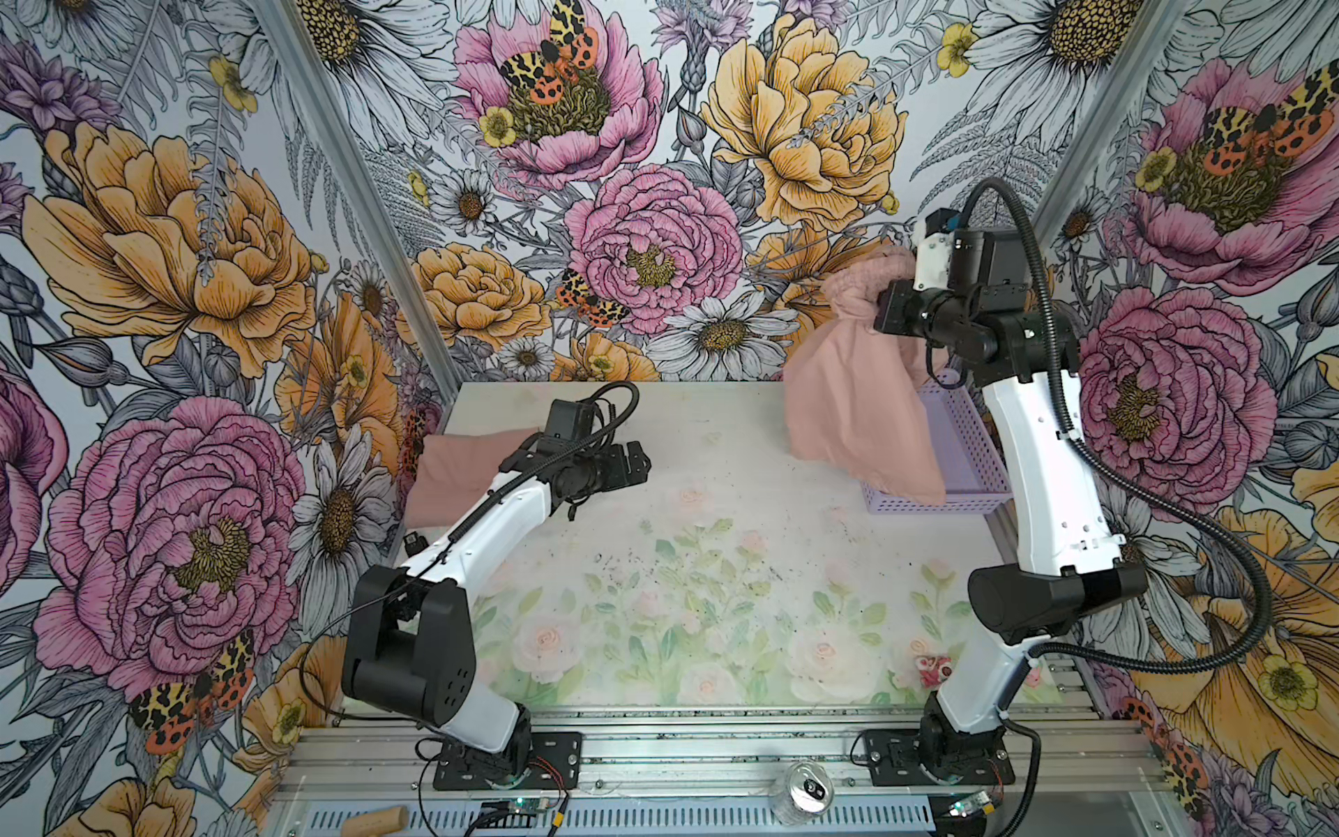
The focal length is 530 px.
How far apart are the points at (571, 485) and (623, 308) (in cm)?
56.2
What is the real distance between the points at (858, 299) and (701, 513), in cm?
49.7
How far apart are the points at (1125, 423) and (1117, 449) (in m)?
0.043
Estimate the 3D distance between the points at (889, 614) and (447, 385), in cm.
104.7
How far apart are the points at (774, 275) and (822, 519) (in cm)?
49.3
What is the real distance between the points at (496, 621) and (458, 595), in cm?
48.5
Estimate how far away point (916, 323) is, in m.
0.621
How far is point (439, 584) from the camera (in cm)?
45.9
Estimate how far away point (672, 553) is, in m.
0.968
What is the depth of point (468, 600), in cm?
48.0
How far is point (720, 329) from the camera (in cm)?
115.8
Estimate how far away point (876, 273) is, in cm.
72.5
